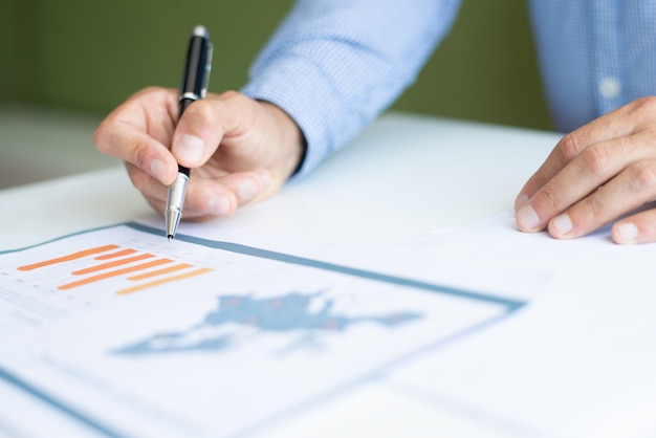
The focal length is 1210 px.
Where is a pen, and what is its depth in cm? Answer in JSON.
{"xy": [188, 97], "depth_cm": 72.7}
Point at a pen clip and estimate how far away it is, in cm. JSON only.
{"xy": [206, 70], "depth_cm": 76.0}
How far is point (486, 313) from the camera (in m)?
0.515
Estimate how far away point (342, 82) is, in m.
0.842
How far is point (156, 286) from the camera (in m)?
0.560
